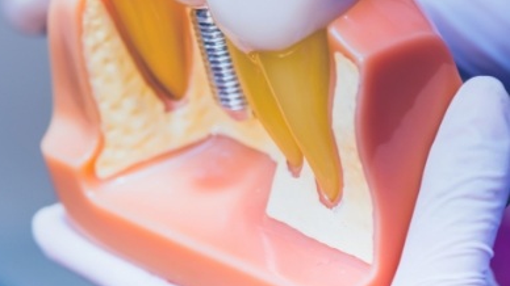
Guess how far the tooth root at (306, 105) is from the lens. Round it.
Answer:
roughly 0.33 m
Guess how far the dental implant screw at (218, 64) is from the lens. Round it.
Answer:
roughly 0.36 m
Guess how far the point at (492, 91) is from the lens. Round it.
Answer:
roughly 0.32 m
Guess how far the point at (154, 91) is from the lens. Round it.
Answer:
roughly 0.39 m
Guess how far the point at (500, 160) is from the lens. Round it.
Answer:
roughly 0.32 m
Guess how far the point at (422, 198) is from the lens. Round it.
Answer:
roughly 0.32 m
